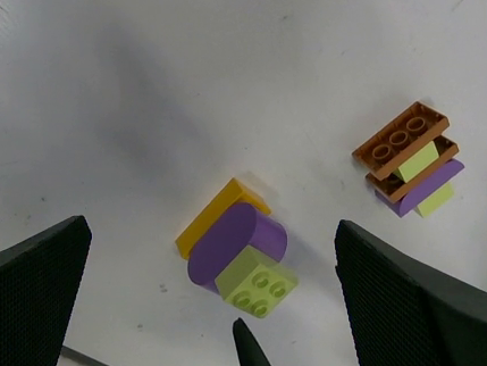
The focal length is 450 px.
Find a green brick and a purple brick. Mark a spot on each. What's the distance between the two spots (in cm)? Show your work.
Green brick: at (253, 282), depth ≈ 25.8 cm
Purple brick: at (243, 225), depth ≈ 28.0 cm
Gap across the image ≈ 3.1 cm
Depth gap = 28.0 − 25.8 = 2.2 cm
Straight-line distance = √(gap across the image² + depth gap²) = √(3.1² + 2.2²) = 3.8 cm
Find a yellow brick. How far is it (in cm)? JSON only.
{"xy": [235, 193], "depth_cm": 30.6}
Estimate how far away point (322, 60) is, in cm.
29.2
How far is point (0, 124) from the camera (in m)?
0.242
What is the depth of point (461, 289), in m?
0.088
